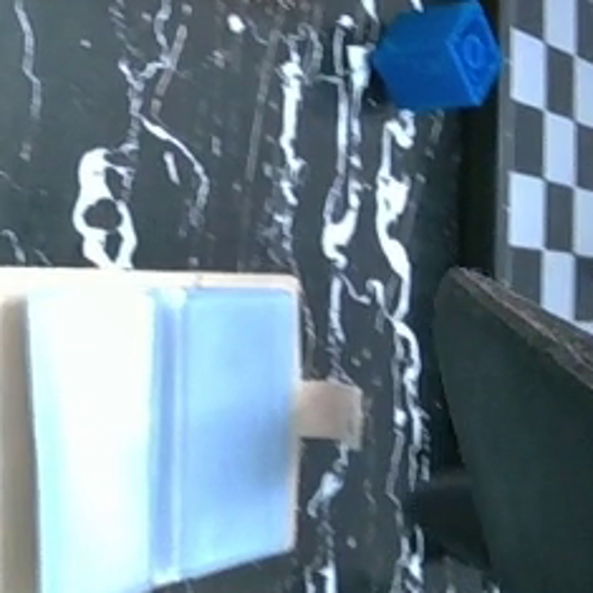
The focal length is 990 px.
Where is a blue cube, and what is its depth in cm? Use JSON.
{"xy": [430, 54], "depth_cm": 40.7}
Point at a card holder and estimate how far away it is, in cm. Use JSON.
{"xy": [127, 483], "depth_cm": 31.4}
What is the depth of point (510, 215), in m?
0.474
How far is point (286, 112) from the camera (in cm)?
38.9
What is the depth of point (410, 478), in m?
0.442
